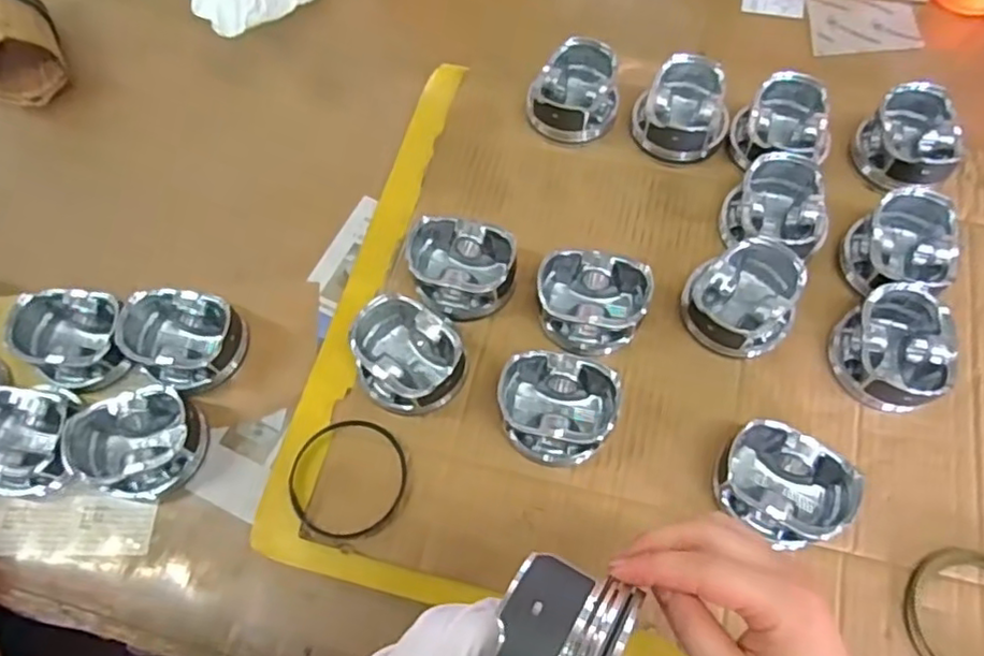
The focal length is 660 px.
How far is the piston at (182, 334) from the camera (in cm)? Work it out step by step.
Endpoints: (115, 341), (248, 341)
True size: about 10.7 cm
Apparent size = 248 - 115 = 133 px
Distance from the camera = focal length * true size / apparent size = 660 * 10.7 / 133 = 53.1 cm
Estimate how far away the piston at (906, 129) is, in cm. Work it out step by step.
Endpoints: (851, 144), (963, 144)
True size: about 9.7 cm
Apparent size = 963 - 851 = 112 px
Distance from the camera = focal length * true size / apparent size = 660 * 9.7 / 112 = 57.2 cm
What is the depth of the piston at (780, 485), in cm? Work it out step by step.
Endpoints: (728, 444), (850, 525)
True size: about 10.3 cm
Apparent size = sqrt((850 - 728)^2 + (525 - 444)^2) = 146 px
Distance from the camera = focal length * true size / apparent size = 660 * 10.3 / 146 = 46.6 cm
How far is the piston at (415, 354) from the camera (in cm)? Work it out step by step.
Endpoints: (407, 296), (407, 415)
True size: about 9.2 cm
Apparent size = 415 - 296 = 119 px
Distance from the camera = focal length * true size / apparent size = 660 * 9.2 / 119 = 51.0 cm
